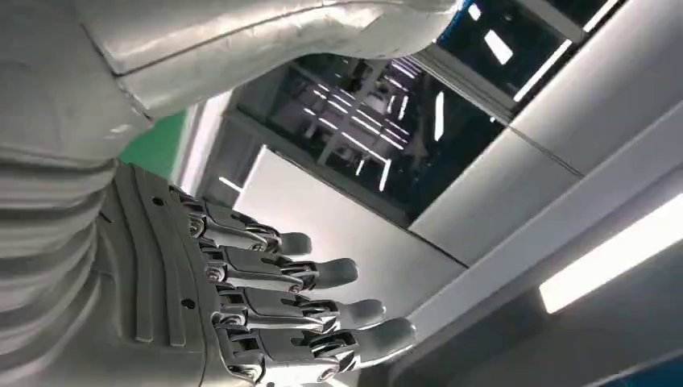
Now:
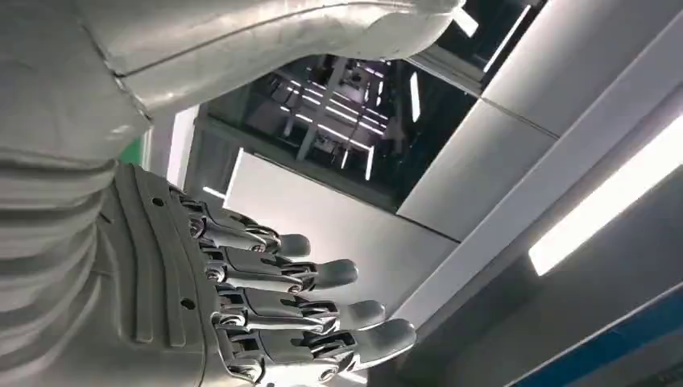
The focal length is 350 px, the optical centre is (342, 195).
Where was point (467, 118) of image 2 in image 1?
[493, 144]
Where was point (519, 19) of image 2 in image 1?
[557, 53]
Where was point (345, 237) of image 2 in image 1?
[354, 244]
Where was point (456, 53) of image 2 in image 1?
[488, 78]
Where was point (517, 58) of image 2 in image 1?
[551, 92]
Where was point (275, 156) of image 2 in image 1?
[296, 157]
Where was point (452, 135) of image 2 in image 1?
[474, 160]
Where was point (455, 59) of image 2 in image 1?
[487, 84]
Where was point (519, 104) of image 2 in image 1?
[548, 138]
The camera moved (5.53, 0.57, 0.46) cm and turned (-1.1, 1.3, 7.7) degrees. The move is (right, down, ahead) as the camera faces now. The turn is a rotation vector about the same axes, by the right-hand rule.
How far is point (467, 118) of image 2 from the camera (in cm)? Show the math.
In image 1: (493, 144)
Lens distortion: small
With the camera's turn undone = (493, 144) rotated by (1.1, -1.3, -7.7) degrees = (476, 118)
Disparity in x = 476 - 467 = 9 px, too small to triangulate
Estimated depth ~ 240.8 cm
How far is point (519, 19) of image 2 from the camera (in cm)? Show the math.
In image 1: (557, 53)
Lens distortion: small
With the camera's turn undone = (557, 53) rotated by (1.1, -1.3, -7.7) degrees = (527, 20)
Disparity in x = 527 - 519 = 8 px, too small to triangulate
Estimated depth ~ 208.5 cm
